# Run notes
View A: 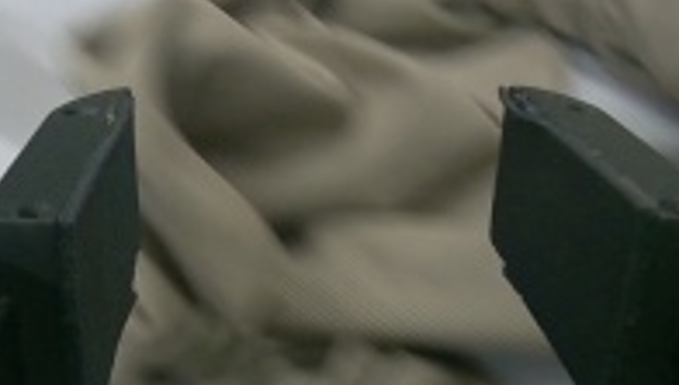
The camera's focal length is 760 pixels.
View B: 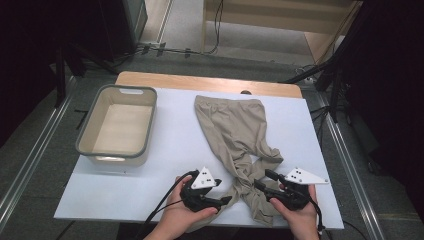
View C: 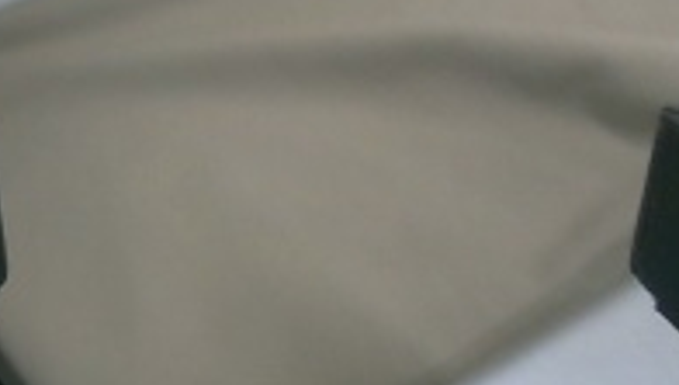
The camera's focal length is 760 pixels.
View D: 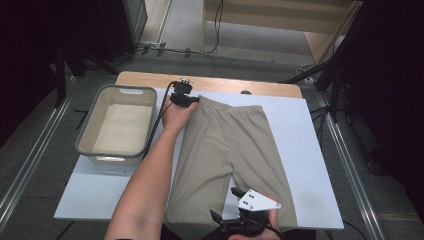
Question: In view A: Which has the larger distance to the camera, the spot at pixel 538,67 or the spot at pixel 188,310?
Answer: The spot at pixel 538,67.

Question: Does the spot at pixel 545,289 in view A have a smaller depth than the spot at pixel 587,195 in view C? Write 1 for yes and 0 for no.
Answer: 1

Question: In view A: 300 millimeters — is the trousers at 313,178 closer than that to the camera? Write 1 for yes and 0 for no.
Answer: 1

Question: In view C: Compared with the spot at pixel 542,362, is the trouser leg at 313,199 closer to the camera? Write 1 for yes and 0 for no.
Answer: 0

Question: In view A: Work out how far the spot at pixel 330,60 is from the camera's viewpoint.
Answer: 208 millimeters.

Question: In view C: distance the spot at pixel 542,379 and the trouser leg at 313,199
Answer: 62 millimeters.

